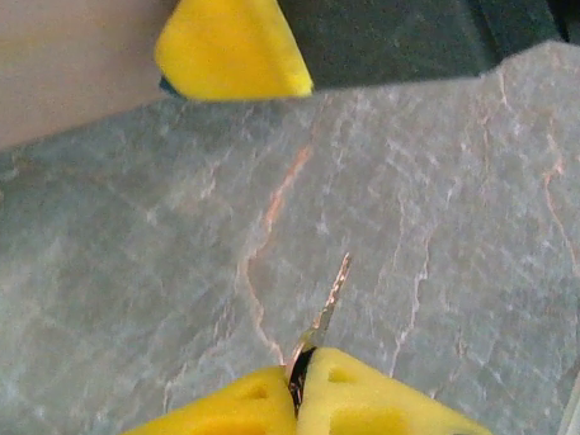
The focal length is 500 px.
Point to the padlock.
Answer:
(166, 85)

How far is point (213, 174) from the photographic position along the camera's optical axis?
0.693 feet

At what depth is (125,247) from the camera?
0.592ft

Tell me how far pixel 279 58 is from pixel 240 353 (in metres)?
0.123

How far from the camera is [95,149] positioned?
0.620 ft

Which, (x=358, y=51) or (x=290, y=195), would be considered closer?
(x=358, y=51)

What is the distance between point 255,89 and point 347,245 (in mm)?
139

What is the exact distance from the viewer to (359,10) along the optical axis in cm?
8.9

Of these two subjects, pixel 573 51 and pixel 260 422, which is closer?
pixel 260 422

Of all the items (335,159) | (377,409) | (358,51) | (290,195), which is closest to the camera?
(377,409)

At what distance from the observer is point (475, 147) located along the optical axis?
1.050ft

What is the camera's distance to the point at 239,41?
9.9cm

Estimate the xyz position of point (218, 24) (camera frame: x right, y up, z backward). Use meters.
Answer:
(-0.014, 0.039, -0.099)

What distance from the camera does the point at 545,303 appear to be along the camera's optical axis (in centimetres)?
29.4

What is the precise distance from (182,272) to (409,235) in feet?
0.406

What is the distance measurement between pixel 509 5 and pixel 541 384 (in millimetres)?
238

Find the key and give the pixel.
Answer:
(330, 299)

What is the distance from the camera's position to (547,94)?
16.04 inches

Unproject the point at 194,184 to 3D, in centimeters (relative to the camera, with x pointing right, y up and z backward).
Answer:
(-3.9, 1.4, -20.5)
